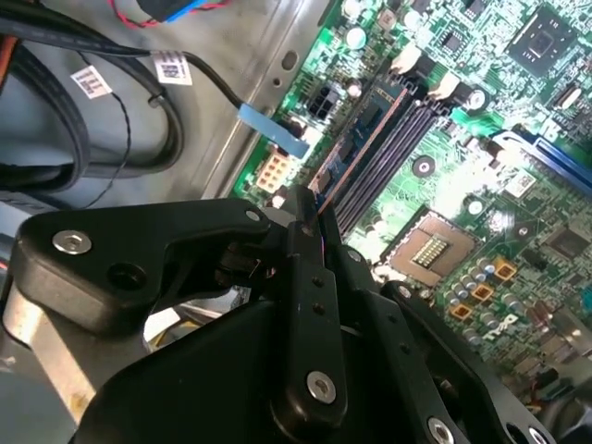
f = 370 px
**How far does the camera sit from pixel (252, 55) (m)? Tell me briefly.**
Seen from the camera, pixel (252, 55) lies at a depth of 0.177 meters.

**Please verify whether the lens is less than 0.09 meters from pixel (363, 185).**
No

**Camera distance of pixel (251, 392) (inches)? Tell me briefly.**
The distance from the camera to pixel (251, 392) is 2.5 inches.

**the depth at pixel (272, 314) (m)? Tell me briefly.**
The distance from the camera to pixel (272, 314) is 0.085 meters.

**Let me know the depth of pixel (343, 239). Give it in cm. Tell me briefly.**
From the lens, pixel (343, 239) is about 20.6 centimeters away.

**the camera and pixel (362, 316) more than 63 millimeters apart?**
Yes

